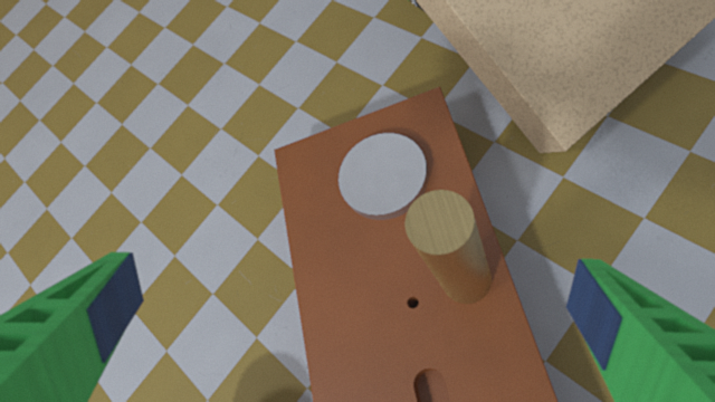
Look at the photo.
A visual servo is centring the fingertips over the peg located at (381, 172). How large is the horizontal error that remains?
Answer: 7.6 centimeters.
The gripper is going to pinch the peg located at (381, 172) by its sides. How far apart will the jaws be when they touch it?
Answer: 4.0 centimeters.
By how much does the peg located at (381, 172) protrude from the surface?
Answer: 0.6 centimeters.
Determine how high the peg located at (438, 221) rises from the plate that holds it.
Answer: 6.5 centimeters.
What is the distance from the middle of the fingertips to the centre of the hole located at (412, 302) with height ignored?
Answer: 1.9 centimeters.
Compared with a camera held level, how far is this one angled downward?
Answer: 60°.
